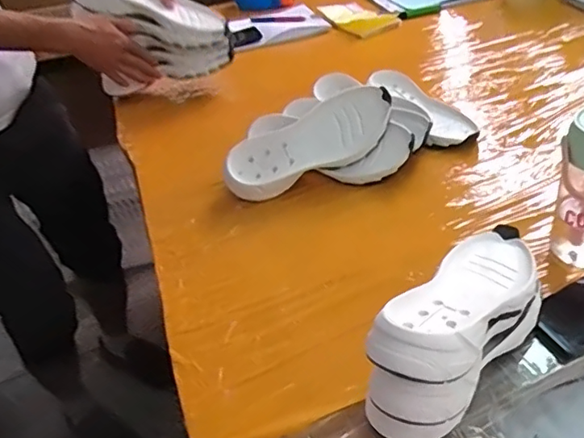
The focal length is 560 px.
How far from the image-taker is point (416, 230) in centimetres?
76.7

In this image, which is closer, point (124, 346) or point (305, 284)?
point (305, 284)

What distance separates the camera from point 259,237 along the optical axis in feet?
2.614

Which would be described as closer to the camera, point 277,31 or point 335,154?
point 335,154

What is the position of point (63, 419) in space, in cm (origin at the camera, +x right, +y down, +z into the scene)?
(-52.5, 48.2, 142.0)

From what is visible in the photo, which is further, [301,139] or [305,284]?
[301,139]

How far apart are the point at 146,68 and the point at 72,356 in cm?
70.3

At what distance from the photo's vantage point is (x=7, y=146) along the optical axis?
111.0 centimetres

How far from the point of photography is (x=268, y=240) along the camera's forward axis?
782 millimetres

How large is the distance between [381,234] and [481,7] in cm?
94.9

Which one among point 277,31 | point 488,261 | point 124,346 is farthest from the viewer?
point 124,346

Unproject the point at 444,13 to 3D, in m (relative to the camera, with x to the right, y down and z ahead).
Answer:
(0.389, -0.513, 1.396)

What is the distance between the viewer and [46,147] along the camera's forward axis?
114.4 cm

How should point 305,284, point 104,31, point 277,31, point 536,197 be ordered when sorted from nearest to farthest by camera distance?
point 305,284
point 536,197
point 104,31
point 277,31

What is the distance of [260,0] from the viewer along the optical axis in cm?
159.8

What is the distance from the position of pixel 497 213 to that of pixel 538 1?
0.904 metres

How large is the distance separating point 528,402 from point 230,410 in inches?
12.16

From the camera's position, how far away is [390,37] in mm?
1375

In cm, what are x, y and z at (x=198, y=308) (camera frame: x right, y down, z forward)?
(-10.6, 11.0, 70.3)

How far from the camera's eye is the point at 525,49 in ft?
3.890

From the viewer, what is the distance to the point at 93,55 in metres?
1.091

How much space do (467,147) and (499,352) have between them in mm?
449

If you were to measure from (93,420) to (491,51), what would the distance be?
1270 mm
